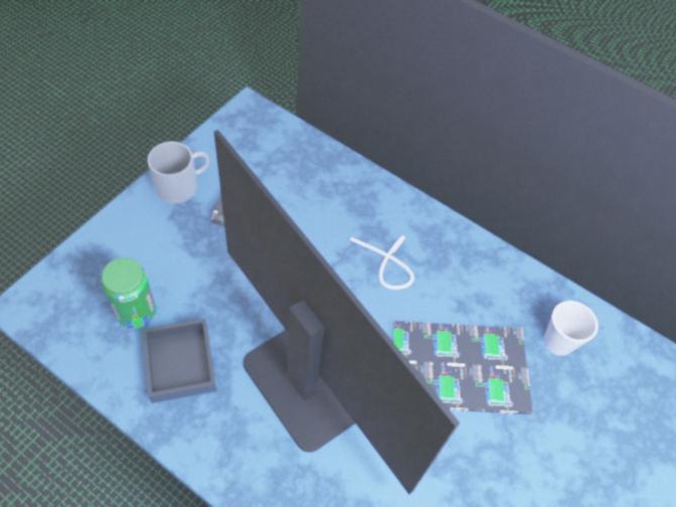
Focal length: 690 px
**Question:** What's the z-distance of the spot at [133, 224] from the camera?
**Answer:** 1.41 m

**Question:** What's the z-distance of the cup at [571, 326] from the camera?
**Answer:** 1.33 m

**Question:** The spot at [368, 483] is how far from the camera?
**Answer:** 1.17 m

